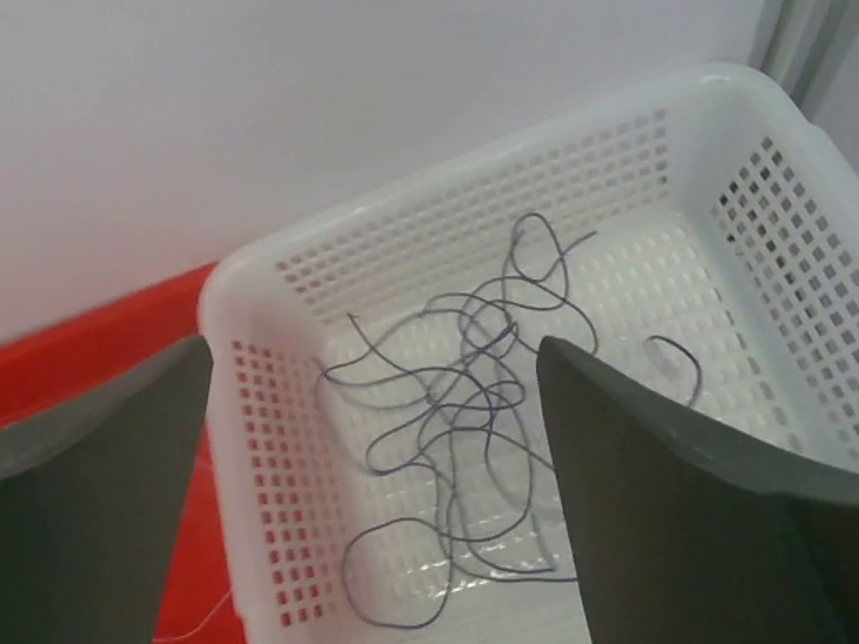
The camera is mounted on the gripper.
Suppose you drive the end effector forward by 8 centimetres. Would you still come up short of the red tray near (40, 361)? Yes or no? yes
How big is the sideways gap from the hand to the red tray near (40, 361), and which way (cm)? 25.3 left
